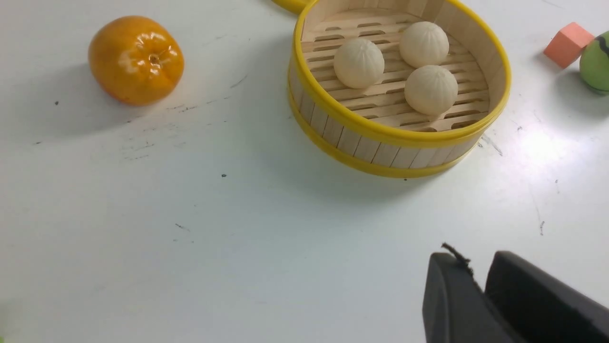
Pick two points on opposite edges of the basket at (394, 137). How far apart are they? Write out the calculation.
Real size: about 21.2 cm
Edges: (289, 89), (510, 89)
Apparent size = 510 - 289 = 221 px
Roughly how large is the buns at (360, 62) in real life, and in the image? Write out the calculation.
Real size: about 4.8 cm
Edges: (336, 76), (381, 51)
Apparent size = sqrt((381 - 336)^2 + (76 - 51)^2) = 51 px
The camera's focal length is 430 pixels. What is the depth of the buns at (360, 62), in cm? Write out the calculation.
Distance = focal length * real size / apparent size = 430 * 4.8 / 51 = 40.5 cm
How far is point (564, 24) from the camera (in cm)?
61.7
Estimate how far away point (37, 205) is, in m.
0.358
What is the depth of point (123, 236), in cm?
35.4
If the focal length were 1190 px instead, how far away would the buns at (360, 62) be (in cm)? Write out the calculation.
Distance = focal length * real size / apparent size = 1190 * 4.8 / 51 = 112.0 cm
